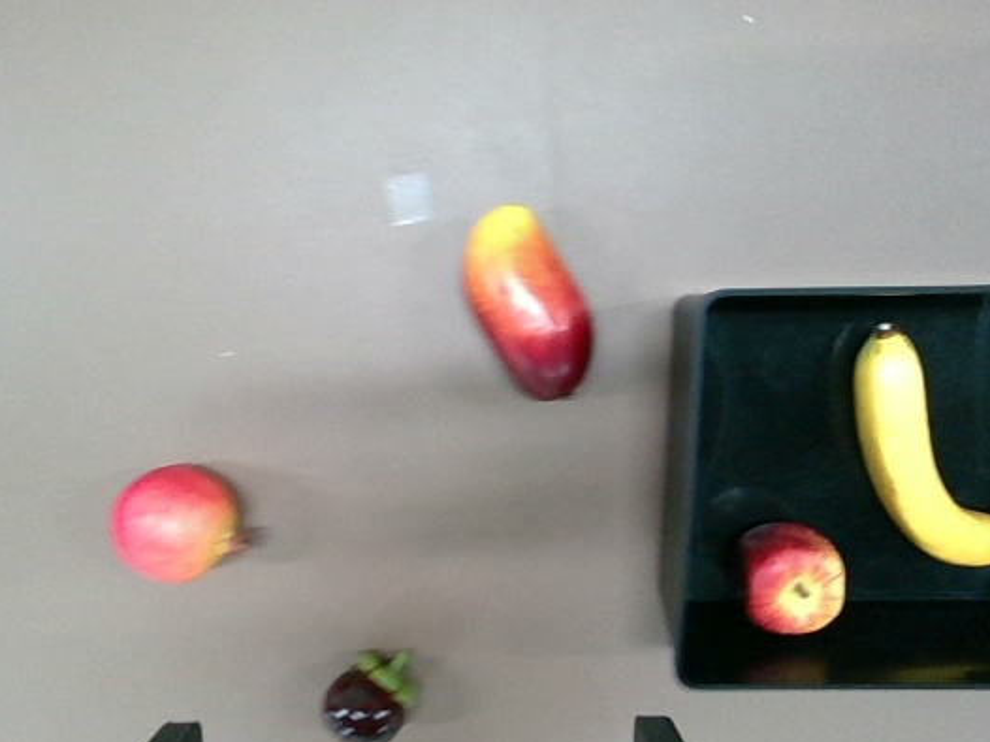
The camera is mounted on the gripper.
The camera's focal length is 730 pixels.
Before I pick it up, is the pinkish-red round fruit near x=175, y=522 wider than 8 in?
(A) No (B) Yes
(A) No
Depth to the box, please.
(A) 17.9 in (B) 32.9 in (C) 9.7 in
(A) 17.9 in
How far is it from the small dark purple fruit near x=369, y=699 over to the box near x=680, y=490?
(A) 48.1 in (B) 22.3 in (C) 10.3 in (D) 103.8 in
(C) 10.3 in
